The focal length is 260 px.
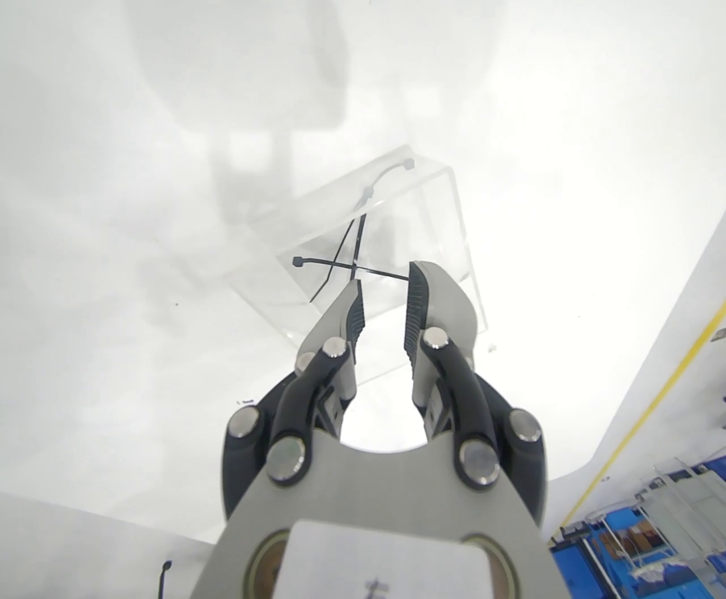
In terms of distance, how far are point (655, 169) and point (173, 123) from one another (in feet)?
0.83

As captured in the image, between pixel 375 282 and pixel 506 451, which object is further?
pixel 375 282

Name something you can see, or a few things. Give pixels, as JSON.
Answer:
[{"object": "clear box", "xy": [448, 226]}]

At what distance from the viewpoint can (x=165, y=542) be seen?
1.69 m

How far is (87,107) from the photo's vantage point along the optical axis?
3.62 inches

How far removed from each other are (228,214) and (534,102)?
0.15 meters

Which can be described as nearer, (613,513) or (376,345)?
(376,345)

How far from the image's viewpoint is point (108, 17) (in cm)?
8.1

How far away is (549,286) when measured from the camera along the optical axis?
19.2 cm

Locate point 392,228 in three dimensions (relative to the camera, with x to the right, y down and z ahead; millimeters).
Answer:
(4, -29, 142)

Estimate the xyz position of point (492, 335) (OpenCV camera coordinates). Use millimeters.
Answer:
(91, 47, 212)

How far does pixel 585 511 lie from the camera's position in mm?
3458

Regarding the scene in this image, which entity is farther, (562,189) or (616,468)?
(616,468)

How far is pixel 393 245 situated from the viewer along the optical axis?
0.485 ft

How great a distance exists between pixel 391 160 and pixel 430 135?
2.1 cm

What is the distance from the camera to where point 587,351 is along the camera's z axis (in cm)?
25.4

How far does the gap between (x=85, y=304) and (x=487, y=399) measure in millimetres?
196

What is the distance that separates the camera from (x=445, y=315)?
0.315 ft
